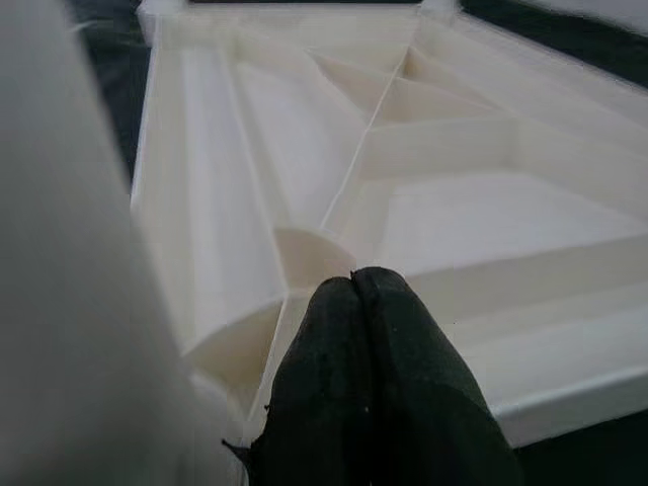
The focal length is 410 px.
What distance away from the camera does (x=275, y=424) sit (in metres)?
0.062

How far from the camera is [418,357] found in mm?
65

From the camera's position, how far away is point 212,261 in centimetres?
18.6

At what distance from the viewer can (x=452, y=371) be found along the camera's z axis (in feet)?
0.211

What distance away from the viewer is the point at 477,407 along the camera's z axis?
61mm

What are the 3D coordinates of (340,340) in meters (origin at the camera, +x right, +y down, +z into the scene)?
(0.003, 0.016, 0.069)

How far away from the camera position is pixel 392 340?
0.068m

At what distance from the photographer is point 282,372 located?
0.067 metres

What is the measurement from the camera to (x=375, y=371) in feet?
0.218

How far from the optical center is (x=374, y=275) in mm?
89
